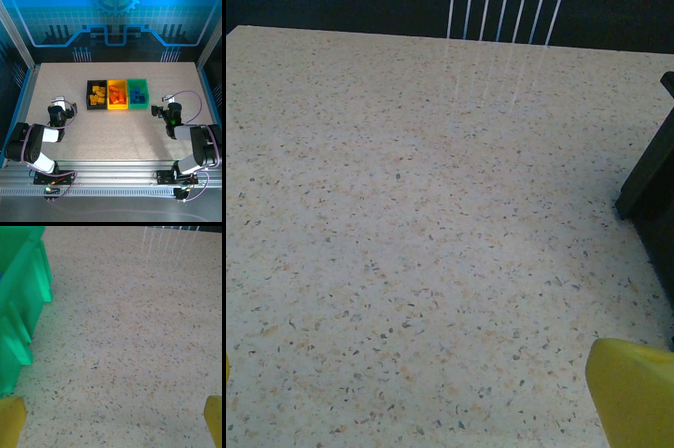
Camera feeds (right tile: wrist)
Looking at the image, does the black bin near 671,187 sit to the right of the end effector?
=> yes
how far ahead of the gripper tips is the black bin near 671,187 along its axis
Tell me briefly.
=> The black bin near 671,187: 11.3 cm.
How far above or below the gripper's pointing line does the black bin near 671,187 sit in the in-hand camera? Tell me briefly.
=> Move 0.4 cm up.
